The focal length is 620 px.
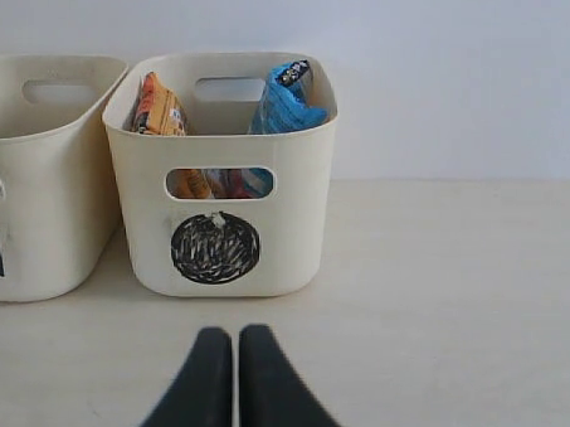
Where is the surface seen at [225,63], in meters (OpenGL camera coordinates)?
(-0.061, 0.155, -0.638)

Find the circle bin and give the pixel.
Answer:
[228,192]

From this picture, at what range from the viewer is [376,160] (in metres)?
0.702

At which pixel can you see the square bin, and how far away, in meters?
[1,179], 0.419 meters

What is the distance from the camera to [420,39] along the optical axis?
63.4 centimetres

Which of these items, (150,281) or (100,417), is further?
(150,281)

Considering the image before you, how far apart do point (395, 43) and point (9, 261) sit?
42.1 cm

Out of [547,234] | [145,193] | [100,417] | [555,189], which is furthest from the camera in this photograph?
[555,189]

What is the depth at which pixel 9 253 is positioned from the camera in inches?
17.92

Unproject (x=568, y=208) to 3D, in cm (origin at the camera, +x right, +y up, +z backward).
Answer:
(28.4, 0.5, -65.6)

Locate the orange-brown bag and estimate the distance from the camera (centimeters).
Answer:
(157,110), 52.1 centimeters

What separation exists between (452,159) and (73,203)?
419 mm

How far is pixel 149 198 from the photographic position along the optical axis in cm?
44.3

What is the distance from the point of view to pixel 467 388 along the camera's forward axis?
420 millimetres

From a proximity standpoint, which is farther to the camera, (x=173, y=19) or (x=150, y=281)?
(x=173, y=19)

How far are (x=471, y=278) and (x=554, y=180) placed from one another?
0.243 m

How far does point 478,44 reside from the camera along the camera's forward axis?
636 mm

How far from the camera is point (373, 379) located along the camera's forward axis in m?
0.423

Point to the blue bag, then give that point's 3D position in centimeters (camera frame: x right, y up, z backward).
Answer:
(283,97), at (-0.1, 9.9, -52.9)

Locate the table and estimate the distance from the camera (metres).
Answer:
[466,306], 0.500 metres

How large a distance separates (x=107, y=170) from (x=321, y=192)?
7.35 inches

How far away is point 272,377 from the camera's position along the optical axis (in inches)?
3.73
